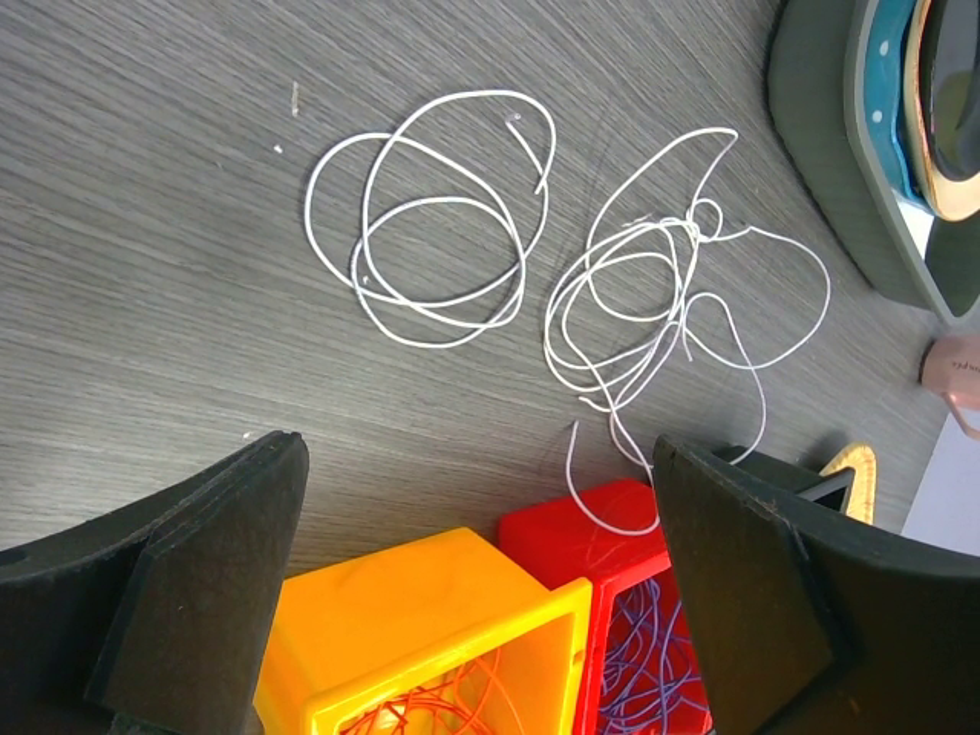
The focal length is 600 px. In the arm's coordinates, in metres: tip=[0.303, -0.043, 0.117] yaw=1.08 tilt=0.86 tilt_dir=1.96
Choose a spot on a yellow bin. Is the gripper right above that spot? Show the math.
Yellow bin: at (369, 628)
Spot straight below the gripper: (317, 362)
Gap right in the picture ≈ -0.006 m, after correcting for the viewing angle (in raw pixels, the point is right of the landing spot)
Gap up in the picture ≈ -0.087 m
Picture right, in the arm's axes = (cos(yaw), sin(yaw)) = (cos(1.08), sin(1.08)) = (0.471, 0.882)
Picture up, in the arm's axes = (-sin(yaw), cos(yaw)) = (-0.882, 0.471)
Move = gap right * picture right + gap up * picture up = -0.006 * (0.471, 0.882) + (-0.087) * (-0.882, 0.471) = (0.074, -0.046) m
New position = tip + move = (0.303, -0.043) + (0.074, -0.046) = (0.377, -0.089) m
Length of the move = sqrt(0.074^2 + (-0.046)^2) = 0.087 m
Lined up (within 0.02 m)? 0.087 >= 0.02, so no
